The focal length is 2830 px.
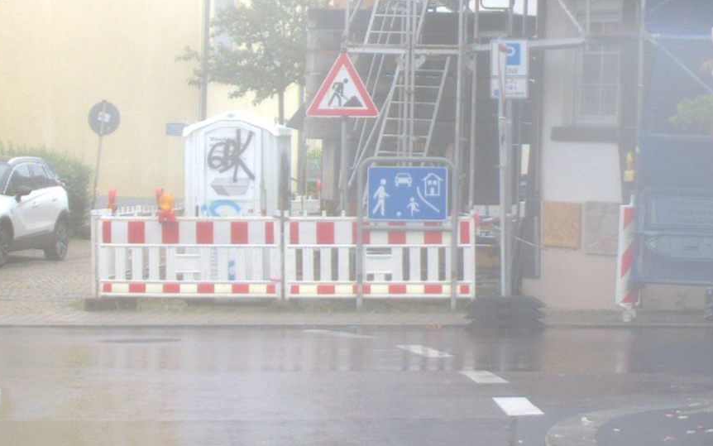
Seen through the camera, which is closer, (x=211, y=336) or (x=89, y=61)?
(x=211, y=336)

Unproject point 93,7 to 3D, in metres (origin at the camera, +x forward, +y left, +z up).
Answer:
(57.82, 5.37, 4.37)

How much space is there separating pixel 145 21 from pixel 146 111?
1.82m

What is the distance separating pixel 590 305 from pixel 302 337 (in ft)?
10.8

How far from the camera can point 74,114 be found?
190ft

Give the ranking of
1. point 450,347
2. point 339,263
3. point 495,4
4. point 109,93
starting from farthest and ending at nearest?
1. point 109,93
2. point 495,4
3. point 339,263
4. point 450,347

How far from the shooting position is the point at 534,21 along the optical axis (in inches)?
1269

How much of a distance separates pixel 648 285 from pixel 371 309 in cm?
369

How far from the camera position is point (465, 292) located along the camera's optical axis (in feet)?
103

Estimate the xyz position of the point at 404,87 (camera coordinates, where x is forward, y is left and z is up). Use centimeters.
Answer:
(3606, -61, 172)

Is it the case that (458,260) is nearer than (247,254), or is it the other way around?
(247,254)

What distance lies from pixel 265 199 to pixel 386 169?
11.9 ft

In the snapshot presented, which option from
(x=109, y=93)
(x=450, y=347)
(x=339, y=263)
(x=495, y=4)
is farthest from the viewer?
(x=109, y=93)

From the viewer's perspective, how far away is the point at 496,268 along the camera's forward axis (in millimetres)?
34967

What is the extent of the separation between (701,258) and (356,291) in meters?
3.92

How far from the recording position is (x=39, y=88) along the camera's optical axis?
58.2 meters

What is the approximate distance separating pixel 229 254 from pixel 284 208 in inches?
46.2

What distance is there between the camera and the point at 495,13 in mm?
35062

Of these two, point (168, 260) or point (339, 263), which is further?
point (168, 260)

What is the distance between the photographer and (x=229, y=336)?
104 ft

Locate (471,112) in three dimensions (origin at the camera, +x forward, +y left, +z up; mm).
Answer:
(36290, -1481, 1411)

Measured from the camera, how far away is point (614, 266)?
104 feet

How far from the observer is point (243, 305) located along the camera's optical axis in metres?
32.6
